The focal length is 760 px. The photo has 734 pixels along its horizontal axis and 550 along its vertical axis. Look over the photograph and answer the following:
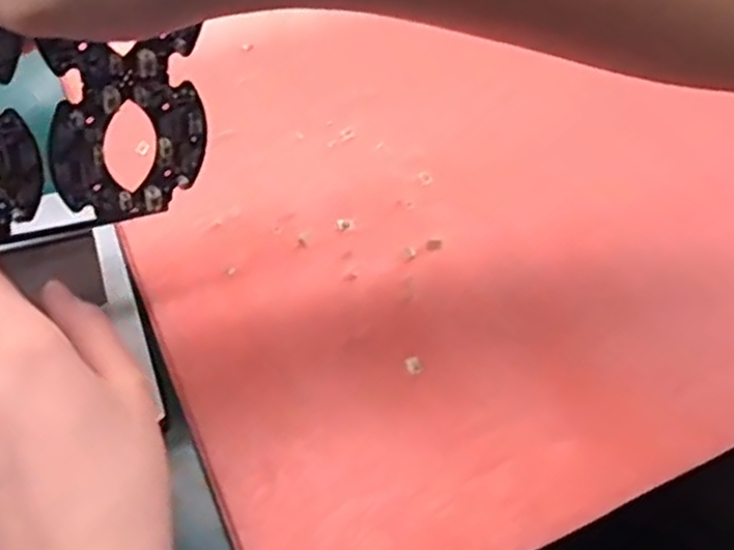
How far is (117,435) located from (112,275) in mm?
145

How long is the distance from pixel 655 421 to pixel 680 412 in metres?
0.015

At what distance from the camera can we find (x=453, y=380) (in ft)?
1.244

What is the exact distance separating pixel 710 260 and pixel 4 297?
1.219 feet

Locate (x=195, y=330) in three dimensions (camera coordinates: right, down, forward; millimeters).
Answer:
(-85, 27, 368)

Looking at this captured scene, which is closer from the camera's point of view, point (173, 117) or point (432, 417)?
point (173, 117)

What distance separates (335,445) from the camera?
0.352 meters

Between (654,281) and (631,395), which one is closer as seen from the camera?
(631,395)

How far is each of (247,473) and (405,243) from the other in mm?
145

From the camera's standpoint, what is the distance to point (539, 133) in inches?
18.62

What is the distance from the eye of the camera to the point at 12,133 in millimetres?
268

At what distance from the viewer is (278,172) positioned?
1.394 feet

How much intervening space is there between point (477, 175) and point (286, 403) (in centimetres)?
18.0

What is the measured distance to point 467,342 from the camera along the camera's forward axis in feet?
1.281

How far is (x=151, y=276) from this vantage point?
1.242ft

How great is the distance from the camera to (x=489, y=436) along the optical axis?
37.1 centimetres

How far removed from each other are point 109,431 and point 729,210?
372 millimetres

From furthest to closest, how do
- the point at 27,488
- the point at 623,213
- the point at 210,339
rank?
1. the point at 623,213
2. the point at 210,339
3. the point at 27,488

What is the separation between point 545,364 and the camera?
1.304 ft

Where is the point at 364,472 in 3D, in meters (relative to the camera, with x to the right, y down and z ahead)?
(-0.004, 0.084, 0.349)

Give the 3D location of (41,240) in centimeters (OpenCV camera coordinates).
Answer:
(-14.0, -1.4, 30.9)

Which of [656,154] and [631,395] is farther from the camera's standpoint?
[656,154]

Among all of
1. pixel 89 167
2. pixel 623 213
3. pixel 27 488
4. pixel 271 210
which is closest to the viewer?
pixel 27 488
